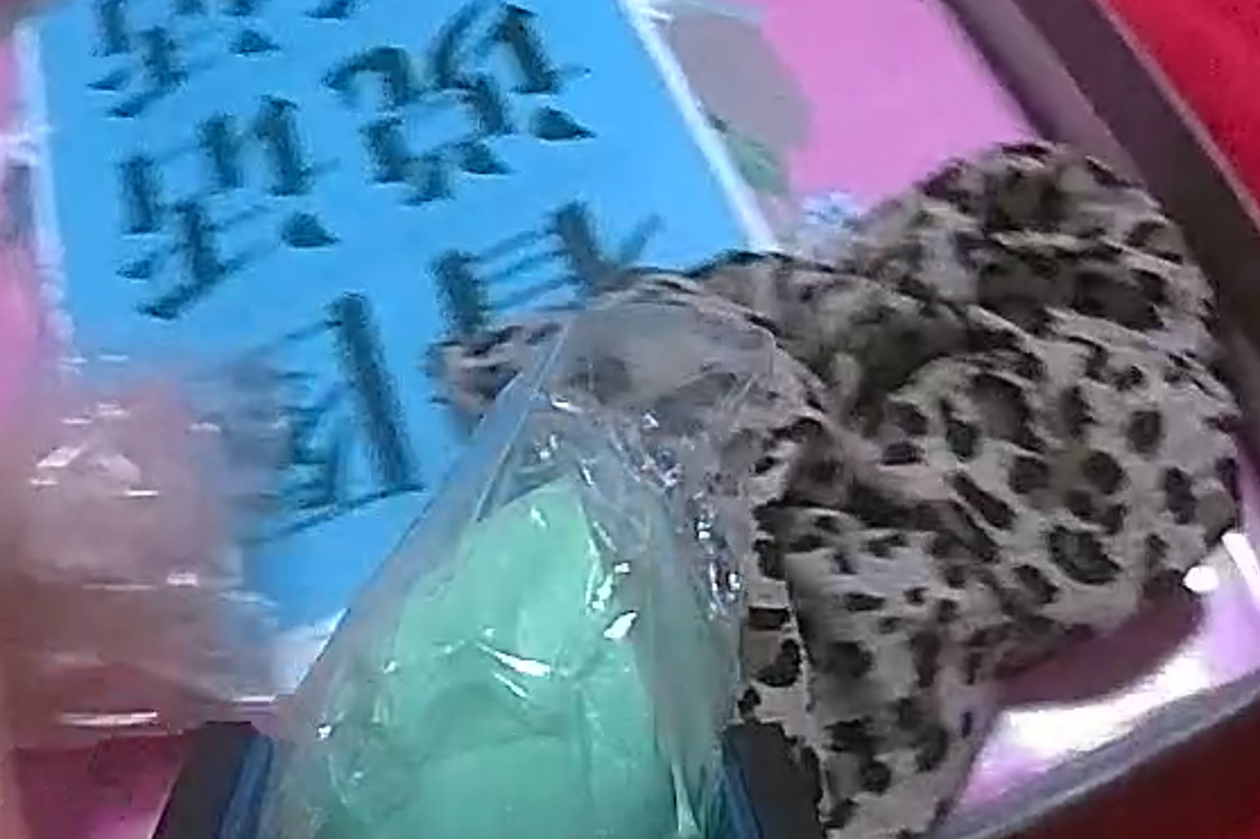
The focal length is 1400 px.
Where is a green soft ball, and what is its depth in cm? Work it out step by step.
Pixel: (512, 828)
Edge pixels: (314, 782), (659, 721)
Size in the image = √((659 − 314)² + (782 − 721)²) = 350 px
Real size ≈ 2.9 cm
Distance from the camera = focal length × real size ÷ size in the image = 1400 × 2.9 ÷ 350 = 11.6 cm
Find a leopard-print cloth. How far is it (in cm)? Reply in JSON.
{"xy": [1003, 451], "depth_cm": 15.8}
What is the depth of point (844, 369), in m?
0.16
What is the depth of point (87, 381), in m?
0.19
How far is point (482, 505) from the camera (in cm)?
11.9
